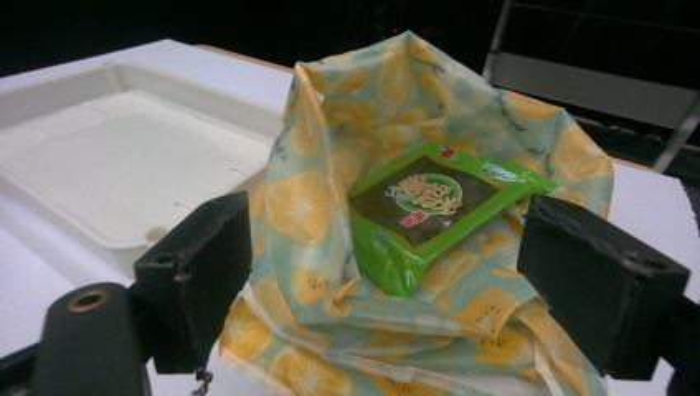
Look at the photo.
Prompt: Tell me the distance between the camera and the green packet. Use cm. Round it.
Response: 27 cm

Prompt: Give me the range from the camera to the surface at 656,116. Use cm. Round it.
Response: 140 cm

